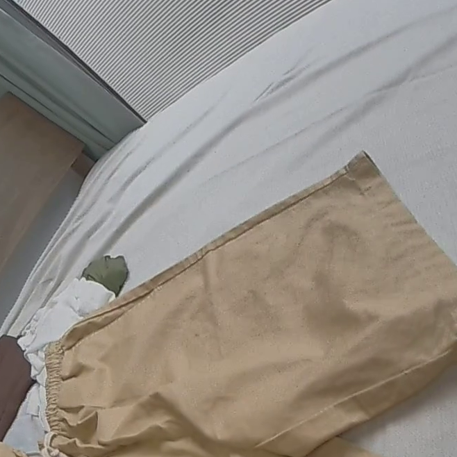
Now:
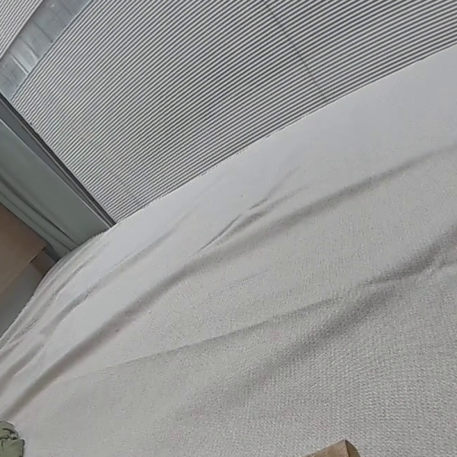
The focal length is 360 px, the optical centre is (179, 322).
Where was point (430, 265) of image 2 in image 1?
[405, 81]
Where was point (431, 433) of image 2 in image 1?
[407, 146]
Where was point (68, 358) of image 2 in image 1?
[146, 201]
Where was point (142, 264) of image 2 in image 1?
[193, 132]
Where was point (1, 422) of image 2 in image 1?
[93, 262]
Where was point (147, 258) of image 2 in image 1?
[197, 127]
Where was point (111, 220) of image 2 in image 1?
[143, 118]
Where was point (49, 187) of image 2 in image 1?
[86, 92]
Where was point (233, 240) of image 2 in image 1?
[271, 96]
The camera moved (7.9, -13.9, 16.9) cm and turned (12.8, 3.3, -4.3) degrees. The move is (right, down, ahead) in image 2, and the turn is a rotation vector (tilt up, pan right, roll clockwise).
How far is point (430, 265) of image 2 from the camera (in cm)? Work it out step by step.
In image 1: (405, 81)
Lens distortion: too large to triangulate
Estimated depth ≈ 22.7 cm
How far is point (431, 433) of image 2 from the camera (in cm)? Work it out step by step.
In image 1: (407, 146)
Lens distortion: too large to triangulate
Estimated depth ≈ 15.8 cm
